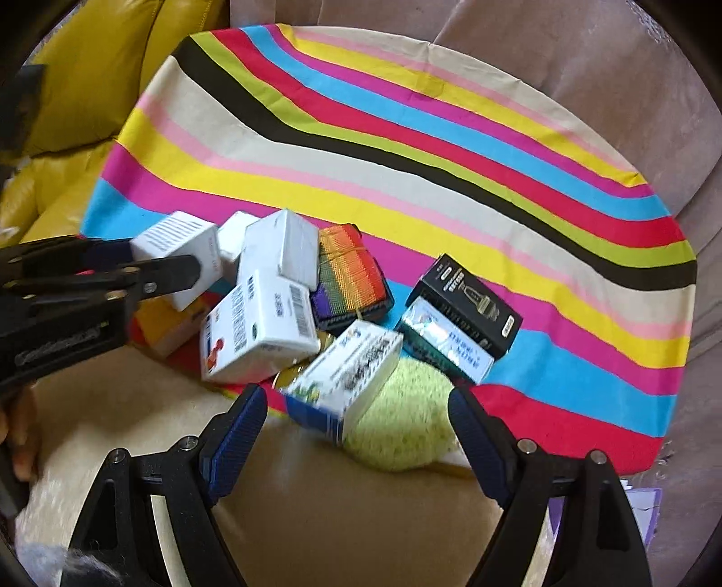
**Question:** dist the rainbow box located at (350, 276) to the teal box located at (447, 343) (inches)?
**Answer:** 3.1

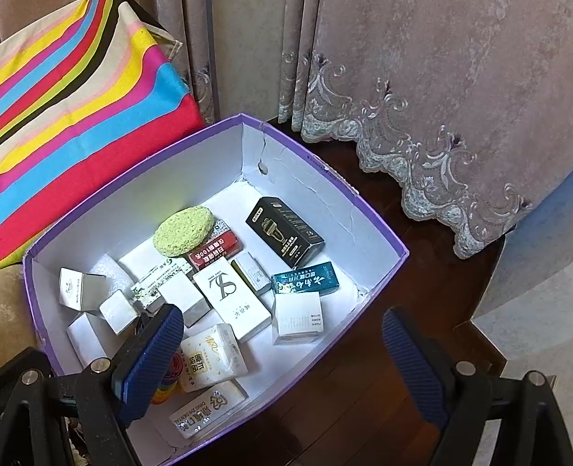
**Question:** dist the white lettered carton located at (231, 298) to the black carton located at (286, 232) (inches)?
**Answer:** 3.9

